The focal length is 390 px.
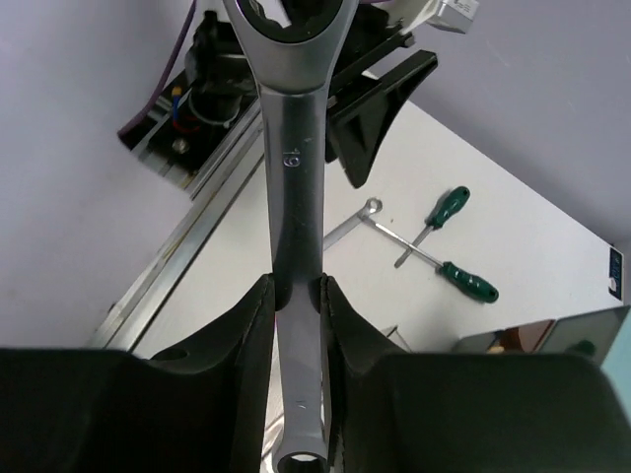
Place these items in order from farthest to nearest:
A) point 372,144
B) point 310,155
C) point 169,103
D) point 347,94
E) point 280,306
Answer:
point 169,103, point 372,144, point 347,94, point 280,306, point 310,155

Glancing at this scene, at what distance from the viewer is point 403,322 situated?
1.733ft

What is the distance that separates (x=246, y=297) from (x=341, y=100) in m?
0.220

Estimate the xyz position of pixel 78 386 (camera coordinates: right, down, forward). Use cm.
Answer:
(-1.9, 1.2, 3.1)

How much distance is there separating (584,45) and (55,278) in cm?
75.6

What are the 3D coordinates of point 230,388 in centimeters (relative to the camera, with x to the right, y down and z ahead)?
(-1.3, 2.2, 5.7)

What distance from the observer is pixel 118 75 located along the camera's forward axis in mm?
494

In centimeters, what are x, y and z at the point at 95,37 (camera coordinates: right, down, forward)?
(-28.9, -26.8, 50.0)

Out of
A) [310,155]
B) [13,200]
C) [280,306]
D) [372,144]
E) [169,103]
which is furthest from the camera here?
[169,103]

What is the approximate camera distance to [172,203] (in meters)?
0.461

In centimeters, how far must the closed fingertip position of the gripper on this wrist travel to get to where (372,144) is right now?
21.4

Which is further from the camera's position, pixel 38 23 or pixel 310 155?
pixel 38 23

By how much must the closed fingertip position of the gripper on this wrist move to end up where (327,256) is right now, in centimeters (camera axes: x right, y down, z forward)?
(2.2, 0.3, 37.0)

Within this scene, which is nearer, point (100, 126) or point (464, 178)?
point (100, 126)

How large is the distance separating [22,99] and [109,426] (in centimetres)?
54.6

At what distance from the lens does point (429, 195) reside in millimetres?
631

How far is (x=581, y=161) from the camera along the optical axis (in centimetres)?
70.4

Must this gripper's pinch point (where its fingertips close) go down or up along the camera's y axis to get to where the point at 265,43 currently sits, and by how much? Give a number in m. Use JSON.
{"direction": "up", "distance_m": 0.066}

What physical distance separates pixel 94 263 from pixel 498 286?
572 mm

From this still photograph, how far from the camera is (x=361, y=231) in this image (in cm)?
55.4

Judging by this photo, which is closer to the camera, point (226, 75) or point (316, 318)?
point (316, 318)

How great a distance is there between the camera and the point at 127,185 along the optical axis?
44.7 cm

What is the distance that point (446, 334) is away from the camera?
1.794ft

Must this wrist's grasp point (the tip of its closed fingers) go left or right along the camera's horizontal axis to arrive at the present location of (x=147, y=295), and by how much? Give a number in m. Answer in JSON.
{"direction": "left", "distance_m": 0.177}

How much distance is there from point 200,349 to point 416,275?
0.515m

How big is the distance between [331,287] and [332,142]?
0.205m

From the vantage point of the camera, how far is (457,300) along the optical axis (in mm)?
578
